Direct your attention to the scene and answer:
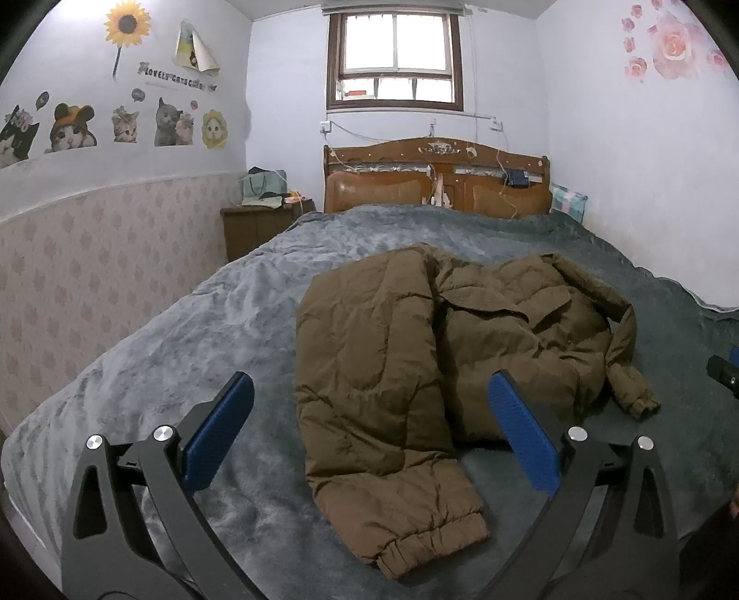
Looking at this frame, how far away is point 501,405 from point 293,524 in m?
0.25

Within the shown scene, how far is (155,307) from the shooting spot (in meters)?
1.34

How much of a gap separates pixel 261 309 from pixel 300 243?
0.64 metres

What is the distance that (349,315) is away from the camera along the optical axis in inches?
15.00

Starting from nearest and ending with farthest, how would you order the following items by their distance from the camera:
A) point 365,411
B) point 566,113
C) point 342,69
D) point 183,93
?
point 365,411 → point 183,93 → point 566,113 → point 342,69

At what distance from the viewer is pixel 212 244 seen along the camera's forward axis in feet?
6.28

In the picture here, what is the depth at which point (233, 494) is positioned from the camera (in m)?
0.24

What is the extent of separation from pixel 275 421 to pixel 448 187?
2.21 m

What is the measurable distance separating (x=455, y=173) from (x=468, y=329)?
7.062ft

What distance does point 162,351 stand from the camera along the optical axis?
17.97 inches

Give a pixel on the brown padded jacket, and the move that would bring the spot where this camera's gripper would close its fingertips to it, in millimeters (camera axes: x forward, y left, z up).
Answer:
(443, 333), offset (238, -93, -3)

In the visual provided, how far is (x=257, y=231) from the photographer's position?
2075 mm

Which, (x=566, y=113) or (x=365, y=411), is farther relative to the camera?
(x=566, y=113)

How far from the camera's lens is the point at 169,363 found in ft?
1.39

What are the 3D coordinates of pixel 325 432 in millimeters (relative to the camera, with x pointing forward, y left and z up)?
(294, 52, -142)

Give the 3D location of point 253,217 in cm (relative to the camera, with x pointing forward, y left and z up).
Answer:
(203.9, 93.3, 68.1)

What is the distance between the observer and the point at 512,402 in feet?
0.31

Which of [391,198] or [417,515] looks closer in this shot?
[417,515]
